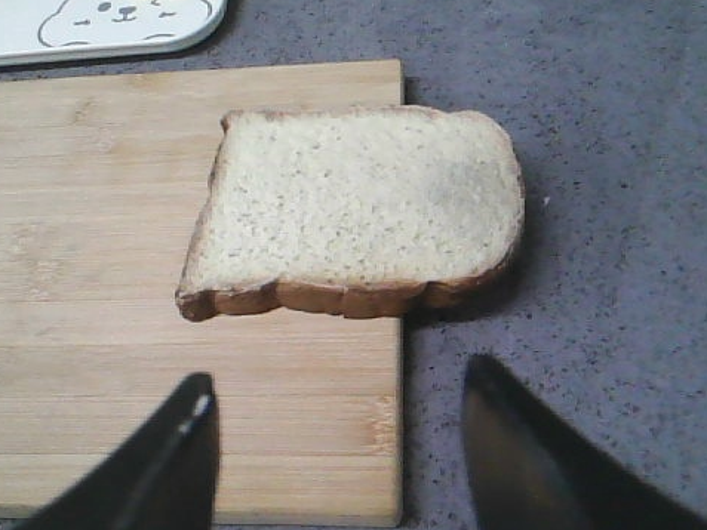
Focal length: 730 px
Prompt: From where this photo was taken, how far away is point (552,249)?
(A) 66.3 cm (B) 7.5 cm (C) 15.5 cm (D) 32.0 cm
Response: D

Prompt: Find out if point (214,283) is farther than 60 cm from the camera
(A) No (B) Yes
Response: A

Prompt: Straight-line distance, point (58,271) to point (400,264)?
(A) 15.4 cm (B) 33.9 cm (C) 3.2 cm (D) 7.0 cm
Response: A

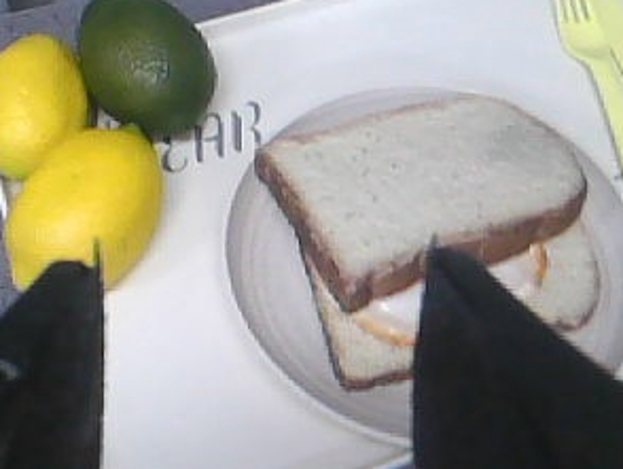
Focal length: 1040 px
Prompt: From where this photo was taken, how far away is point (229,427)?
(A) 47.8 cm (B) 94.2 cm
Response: A

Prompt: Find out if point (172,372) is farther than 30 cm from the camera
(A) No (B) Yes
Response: B

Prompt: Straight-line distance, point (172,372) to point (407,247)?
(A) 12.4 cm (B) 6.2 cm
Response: A

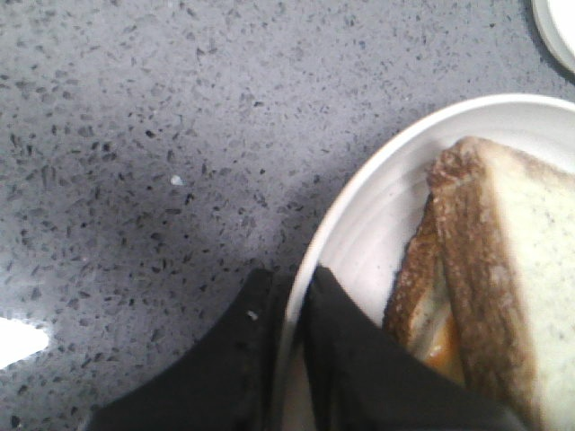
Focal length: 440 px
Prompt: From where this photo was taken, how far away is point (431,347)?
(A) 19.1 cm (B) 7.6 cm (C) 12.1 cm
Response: C

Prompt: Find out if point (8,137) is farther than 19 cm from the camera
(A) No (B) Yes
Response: A

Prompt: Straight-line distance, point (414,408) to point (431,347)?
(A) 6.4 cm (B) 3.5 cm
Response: A

